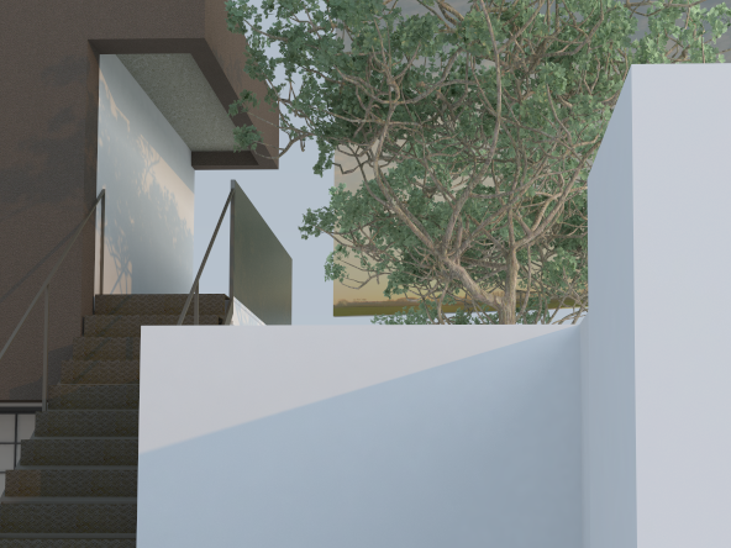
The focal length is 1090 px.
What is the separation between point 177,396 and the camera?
6781mm

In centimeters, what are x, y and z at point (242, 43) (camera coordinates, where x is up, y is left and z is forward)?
(222, 119, 1116)

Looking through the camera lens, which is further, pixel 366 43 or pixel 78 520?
pixel 366 43

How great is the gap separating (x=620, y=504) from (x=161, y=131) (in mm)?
9659

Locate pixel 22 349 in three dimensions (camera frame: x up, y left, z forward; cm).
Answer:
(-64, 281, 915)

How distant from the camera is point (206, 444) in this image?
22.0ft

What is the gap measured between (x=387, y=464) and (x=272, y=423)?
752 mm

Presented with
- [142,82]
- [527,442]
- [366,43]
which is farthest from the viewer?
[142,82]

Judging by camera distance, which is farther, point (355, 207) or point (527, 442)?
point (355, 207)

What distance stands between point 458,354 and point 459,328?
161 millimetres

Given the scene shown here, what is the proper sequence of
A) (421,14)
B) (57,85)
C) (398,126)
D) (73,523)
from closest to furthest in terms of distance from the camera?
(73,523) < (398,126) < (57,85) < (421,14)

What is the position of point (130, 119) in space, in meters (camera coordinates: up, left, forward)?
(1.44, 2.21, 10.75)

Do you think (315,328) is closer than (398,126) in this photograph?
Yes

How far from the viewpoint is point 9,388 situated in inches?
358

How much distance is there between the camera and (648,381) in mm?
2587

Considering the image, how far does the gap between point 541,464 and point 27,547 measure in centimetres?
327

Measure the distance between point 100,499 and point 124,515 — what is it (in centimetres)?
36

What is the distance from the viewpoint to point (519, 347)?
21.8ft

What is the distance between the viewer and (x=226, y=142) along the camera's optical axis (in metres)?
12.7

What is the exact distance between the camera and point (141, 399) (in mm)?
6797

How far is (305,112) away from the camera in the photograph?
388 inches

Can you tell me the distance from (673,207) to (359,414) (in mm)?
4191

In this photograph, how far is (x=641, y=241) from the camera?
8.72ft
